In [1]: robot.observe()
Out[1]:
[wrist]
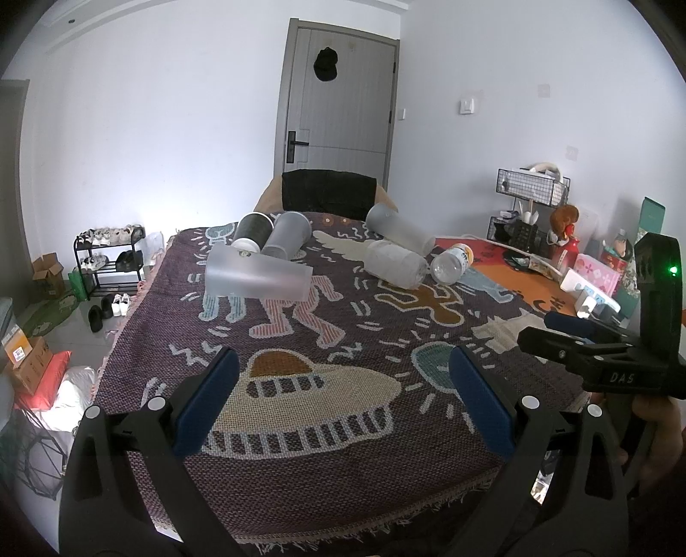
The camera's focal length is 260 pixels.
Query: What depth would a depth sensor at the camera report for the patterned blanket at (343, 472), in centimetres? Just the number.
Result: 16.9
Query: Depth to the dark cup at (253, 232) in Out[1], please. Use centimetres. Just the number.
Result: 49.4
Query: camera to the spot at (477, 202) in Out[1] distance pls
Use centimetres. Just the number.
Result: 116.1
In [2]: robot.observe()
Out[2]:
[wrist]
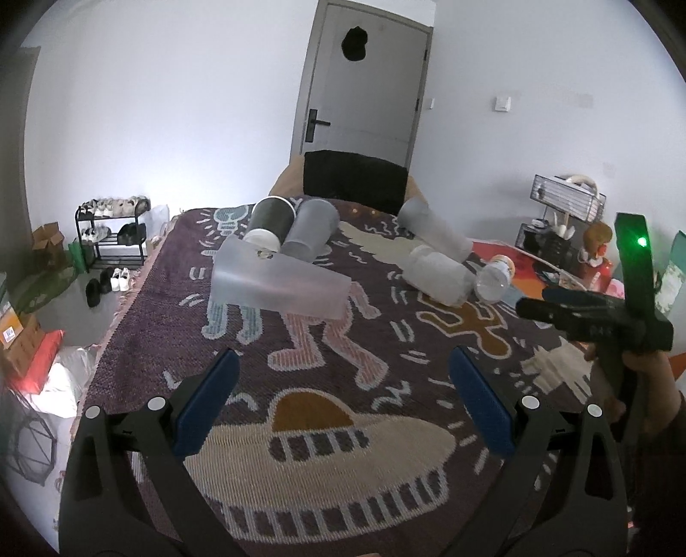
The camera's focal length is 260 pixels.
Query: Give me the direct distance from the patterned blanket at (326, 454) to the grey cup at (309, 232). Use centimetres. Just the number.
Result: 33.7
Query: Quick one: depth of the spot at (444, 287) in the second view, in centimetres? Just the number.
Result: 37.8
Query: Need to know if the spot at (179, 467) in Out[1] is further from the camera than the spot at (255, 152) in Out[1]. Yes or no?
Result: no
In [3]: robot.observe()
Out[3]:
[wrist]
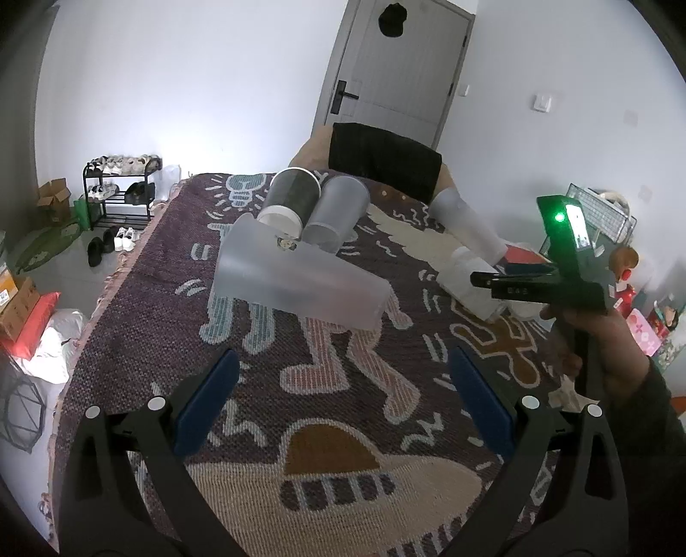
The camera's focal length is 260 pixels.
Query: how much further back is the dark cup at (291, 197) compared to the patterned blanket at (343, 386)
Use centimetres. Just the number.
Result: 13.4
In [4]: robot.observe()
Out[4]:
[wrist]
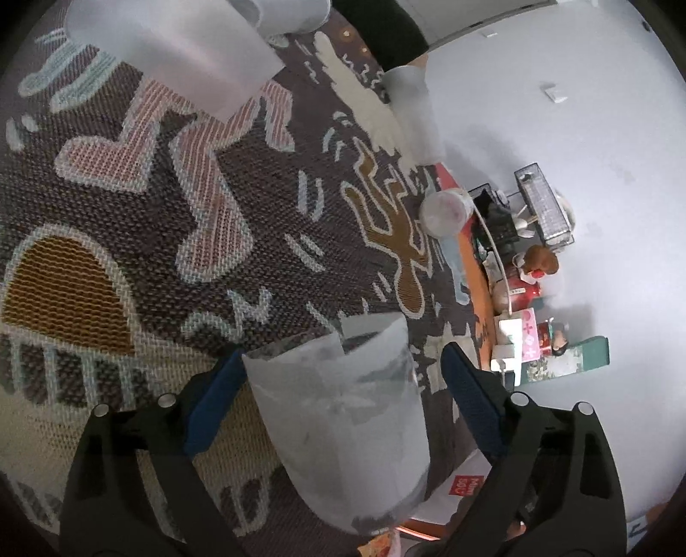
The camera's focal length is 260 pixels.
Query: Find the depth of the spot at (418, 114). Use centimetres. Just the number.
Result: 39.2
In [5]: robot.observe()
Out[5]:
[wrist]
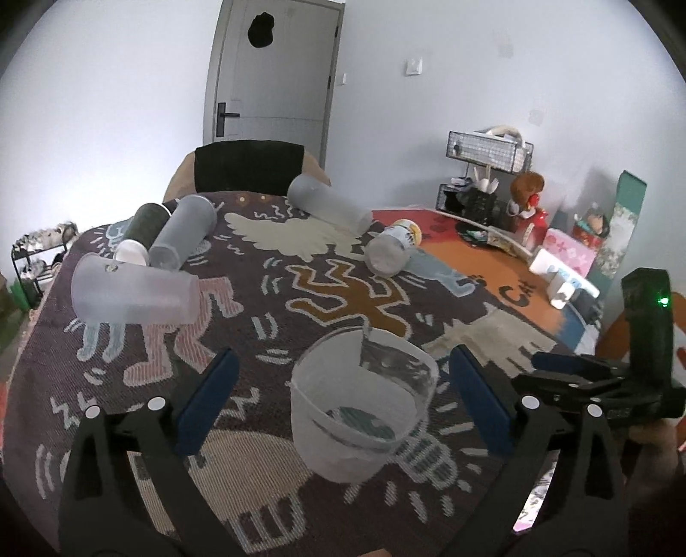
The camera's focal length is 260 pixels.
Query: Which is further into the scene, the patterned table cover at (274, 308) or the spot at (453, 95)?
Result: spot at (453, 95)
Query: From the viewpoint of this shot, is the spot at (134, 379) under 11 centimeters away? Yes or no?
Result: no
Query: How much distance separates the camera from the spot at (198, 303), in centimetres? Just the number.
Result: 28.0
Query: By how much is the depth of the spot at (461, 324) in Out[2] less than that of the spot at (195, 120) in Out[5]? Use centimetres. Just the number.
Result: 92.4
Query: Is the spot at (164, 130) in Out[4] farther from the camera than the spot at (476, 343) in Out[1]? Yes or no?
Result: no
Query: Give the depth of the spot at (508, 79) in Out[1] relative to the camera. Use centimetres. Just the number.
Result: 78.4
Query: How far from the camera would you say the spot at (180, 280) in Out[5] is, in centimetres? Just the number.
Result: 24.5
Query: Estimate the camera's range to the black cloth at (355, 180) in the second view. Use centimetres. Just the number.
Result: 73.8
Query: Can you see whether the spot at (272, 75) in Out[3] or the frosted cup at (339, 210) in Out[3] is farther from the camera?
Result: spot at (272, 75) in Out[3]
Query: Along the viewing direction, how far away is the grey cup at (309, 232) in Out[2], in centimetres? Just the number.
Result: 43.1
